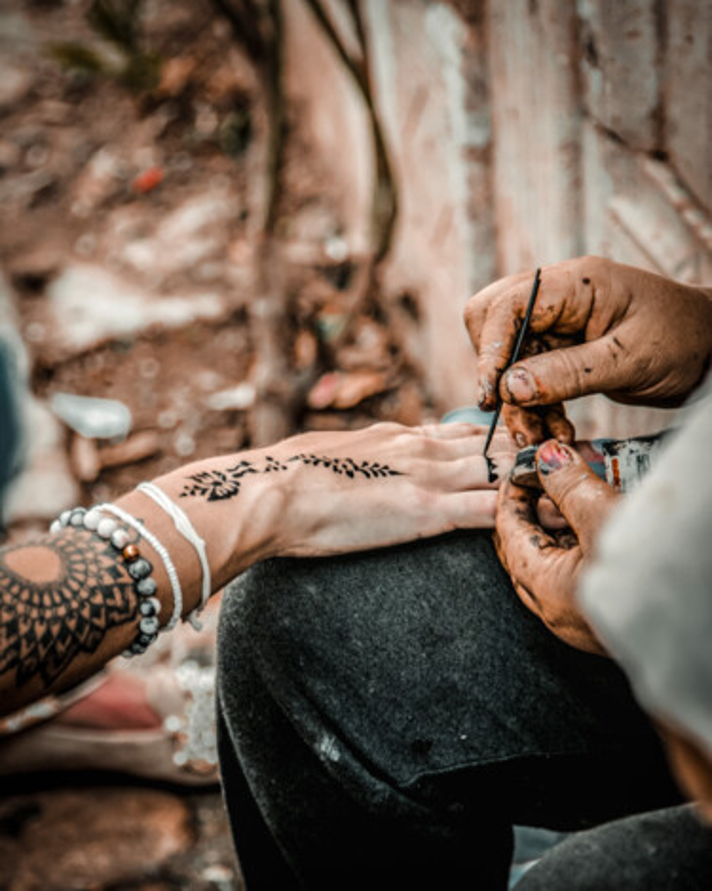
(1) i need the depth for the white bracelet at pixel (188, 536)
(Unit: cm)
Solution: 67.3
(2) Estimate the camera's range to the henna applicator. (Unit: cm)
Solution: 69.3
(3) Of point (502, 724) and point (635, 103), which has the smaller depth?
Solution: point (502, 724)
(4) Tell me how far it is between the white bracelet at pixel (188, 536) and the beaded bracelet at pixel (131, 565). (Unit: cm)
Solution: 3.9
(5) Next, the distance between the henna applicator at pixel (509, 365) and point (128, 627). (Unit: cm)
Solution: 25.1
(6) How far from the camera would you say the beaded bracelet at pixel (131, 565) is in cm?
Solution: 64.7
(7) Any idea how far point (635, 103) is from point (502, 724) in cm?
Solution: 40.5
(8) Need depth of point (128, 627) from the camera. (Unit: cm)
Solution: 65.0
